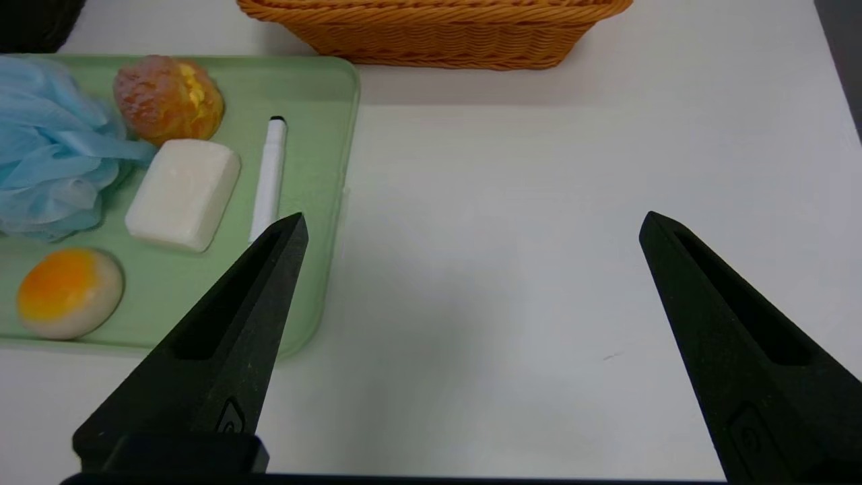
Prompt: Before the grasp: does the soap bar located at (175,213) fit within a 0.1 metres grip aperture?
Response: yes

